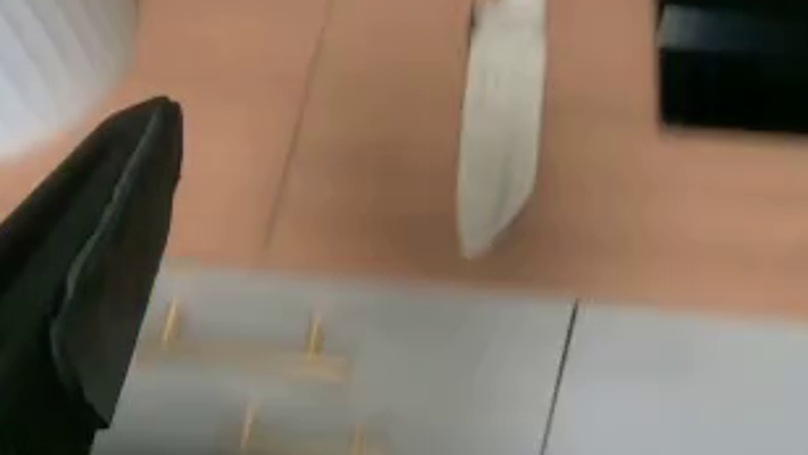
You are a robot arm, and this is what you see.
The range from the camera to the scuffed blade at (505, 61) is 17.4 in.
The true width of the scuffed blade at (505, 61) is 1.5 in.
